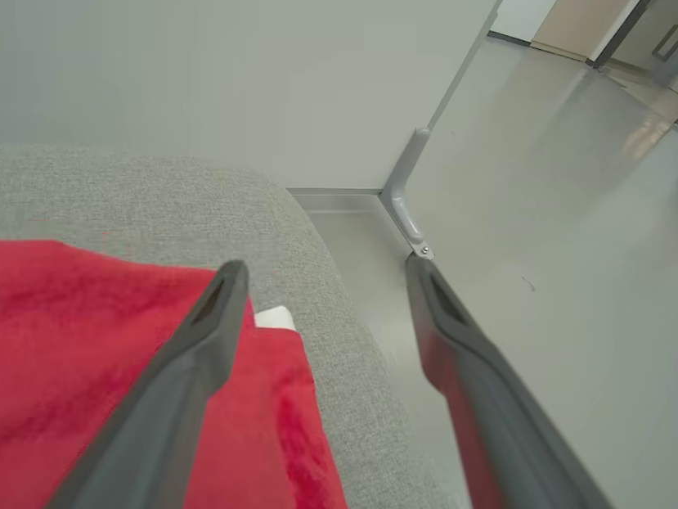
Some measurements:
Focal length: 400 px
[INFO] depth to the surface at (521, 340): 36.6 in
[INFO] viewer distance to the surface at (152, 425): 2.5 in
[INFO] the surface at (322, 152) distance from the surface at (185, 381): 29.3 in
